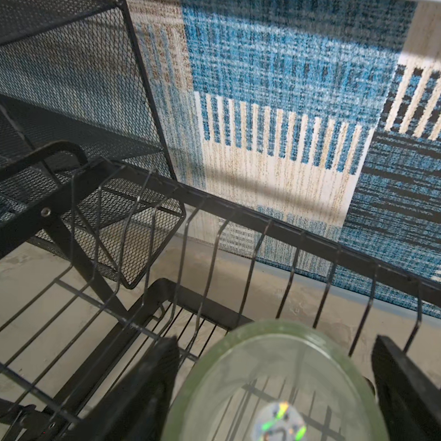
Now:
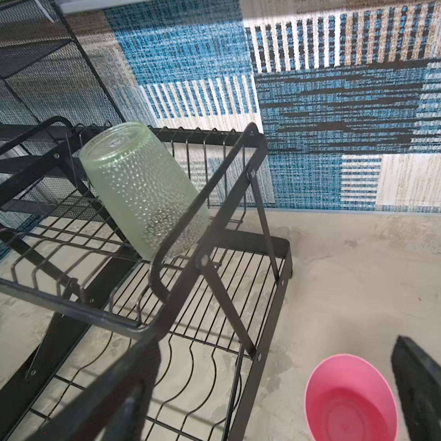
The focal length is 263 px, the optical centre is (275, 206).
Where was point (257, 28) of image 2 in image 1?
[418, 71]
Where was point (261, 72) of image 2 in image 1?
[388, 130]
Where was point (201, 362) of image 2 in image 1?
out of view
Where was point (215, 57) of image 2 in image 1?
[328, 90]
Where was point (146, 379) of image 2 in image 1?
on the gripper
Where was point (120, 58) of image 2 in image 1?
[178, 47]
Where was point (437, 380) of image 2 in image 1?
on the gripper
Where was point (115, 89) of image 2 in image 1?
[157, 85]
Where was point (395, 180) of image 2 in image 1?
out of view
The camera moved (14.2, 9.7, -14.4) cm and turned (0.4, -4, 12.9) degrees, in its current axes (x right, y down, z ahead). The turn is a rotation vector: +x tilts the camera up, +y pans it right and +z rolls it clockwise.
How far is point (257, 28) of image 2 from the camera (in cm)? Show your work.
Match in image 1: (418, 71)
Lens distortion: small, but non-square pixels can throw off triangulation
Depth ≈ 37.4 cm
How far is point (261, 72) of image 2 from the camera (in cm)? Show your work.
Match in image 1: (388, 130)
Lens distortion: small, but non-square pixels can throw off triangulation
Depth ≈ 41.4 cm
